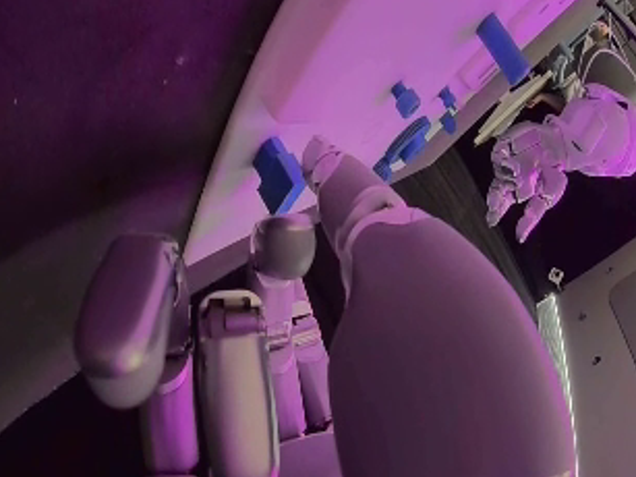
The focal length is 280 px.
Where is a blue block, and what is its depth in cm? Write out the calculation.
Pixel: (280, 173)
Opposite edges: (263, 146), (291, 203)
Apparent span = sqrt((291 - 263)**2 + (203 - 146)**2) = 64 px
Actual span ~ 2.7 cm
Distance from the camera = focal length * actual span / apparent span = 280 * 2.7 / 64 = 11.8 cm
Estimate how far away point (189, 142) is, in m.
0.097
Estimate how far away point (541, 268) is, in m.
2.618
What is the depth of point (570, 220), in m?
2.451
